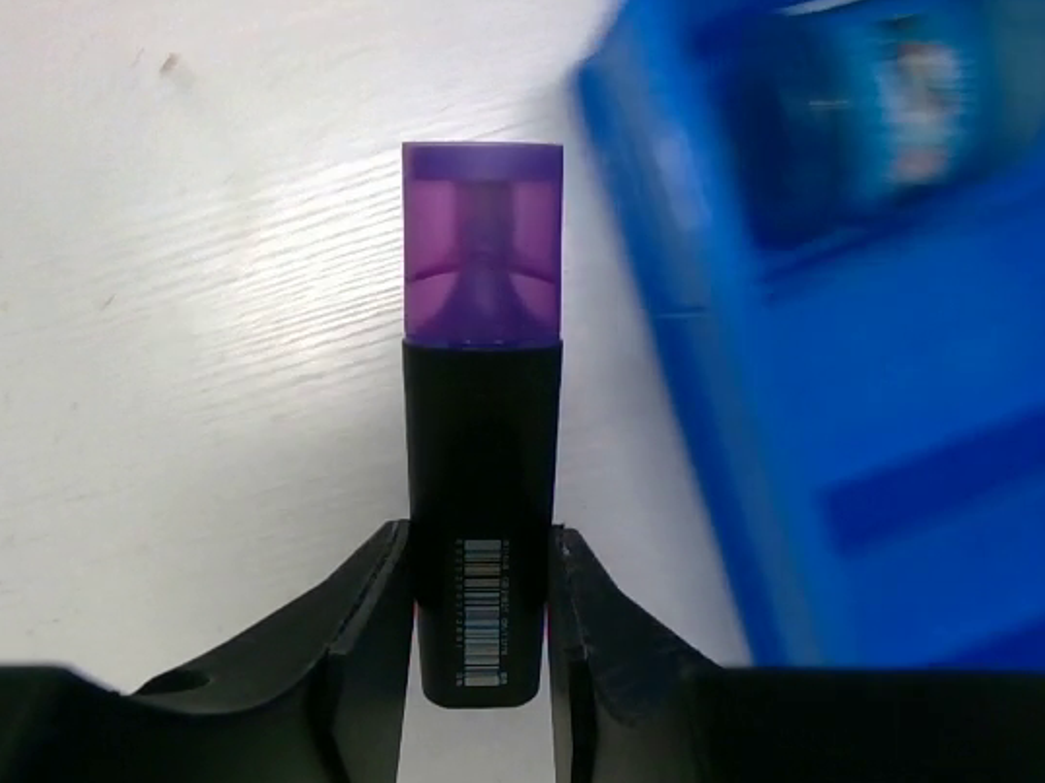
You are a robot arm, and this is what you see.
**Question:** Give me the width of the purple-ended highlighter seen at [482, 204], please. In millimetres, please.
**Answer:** 25

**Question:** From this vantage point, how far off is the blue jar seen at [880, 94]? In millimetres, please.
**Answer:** 200

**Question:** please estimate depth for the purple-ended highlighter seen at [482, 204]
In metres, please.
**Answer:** 0.116

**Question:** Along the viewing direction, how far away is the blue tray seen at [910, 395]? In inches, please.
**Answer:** 11.2

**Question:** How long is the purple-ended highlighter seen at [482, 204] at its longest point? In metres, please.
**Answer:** 0.101

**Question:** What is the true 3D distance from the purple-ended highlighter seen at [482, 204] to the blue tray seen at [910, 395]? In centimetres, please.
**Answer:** 22.8

